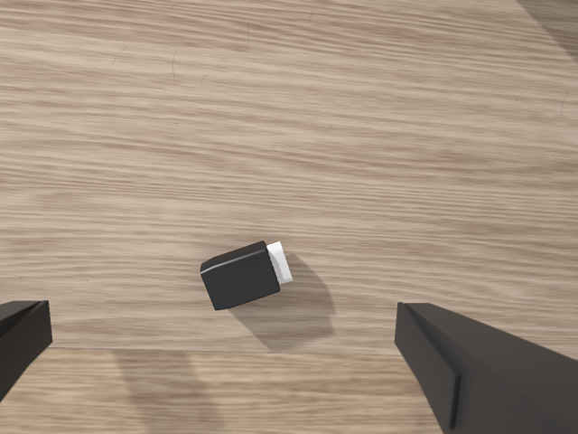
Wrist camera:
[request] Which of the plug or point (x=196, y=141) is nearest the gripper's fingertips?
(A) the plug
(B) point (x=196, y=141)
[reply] (A) the plug
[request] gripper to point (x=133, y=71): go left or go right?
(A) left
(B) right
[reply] (A) left
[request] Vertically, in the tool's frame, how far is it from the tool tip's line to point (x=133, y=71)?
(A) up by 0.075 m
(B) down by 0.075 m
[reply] (A) up by 0.075 m
